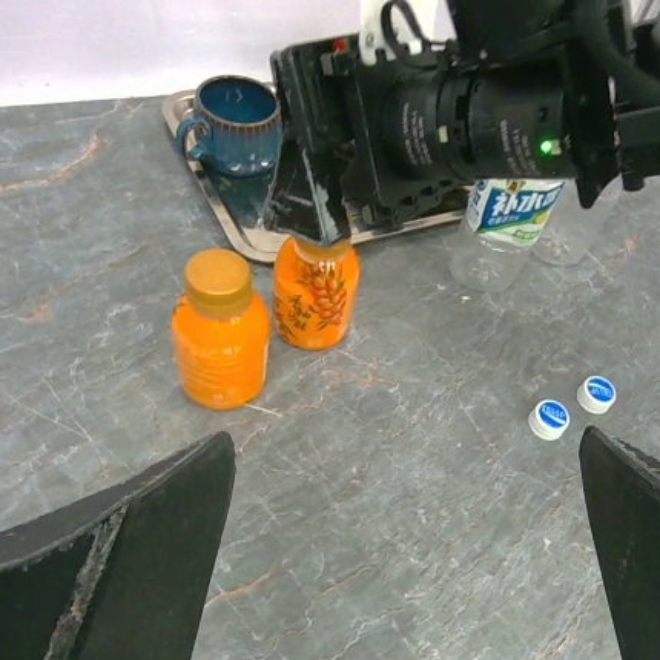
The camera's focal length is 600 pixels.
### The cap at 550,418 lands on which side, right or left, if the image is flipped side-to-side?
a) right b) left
b

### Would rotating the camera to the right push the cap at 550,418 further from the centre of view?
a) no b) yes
a

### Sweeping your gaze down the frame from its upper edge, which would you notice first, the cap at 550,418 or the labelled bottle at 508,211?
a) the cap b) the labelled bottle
b

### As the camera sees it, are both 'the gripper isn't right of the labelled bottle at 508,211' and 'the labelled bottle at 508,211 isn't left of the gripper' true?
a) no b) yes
b

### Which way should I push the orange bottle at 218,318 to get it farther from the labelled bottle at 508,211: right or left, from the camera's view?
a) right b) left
b

